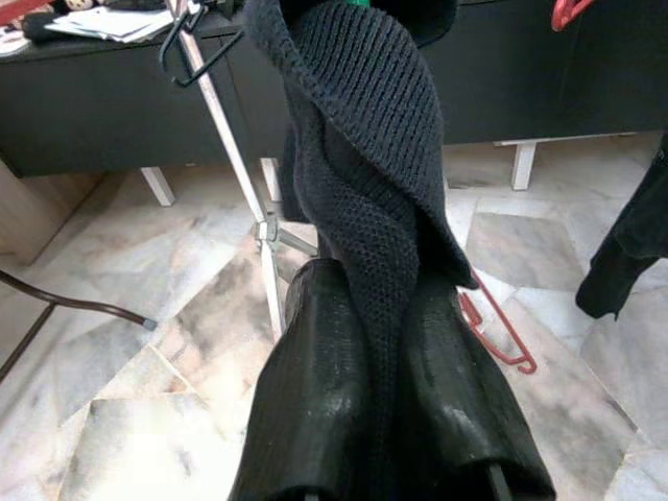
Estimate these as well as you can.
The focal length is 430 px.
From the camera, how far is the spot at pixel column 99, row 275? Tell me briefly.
Its depth is about 47 in.
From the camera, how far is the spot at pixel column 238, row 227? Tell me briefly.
Its depth is about 49 in.
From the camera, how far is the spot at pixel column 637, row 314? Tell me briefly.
Its depth is about 34 in.
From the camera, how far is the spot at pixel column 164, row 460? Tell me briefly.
Its depth is about 31 in.
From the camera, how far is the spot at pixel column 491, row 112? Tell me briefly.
Its depth is about 37 in.
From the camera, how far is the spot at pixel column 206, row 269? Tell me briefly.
Its depth is about 45 in.
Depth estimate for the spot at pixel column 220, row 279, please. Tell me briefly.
The depth is 44 in.
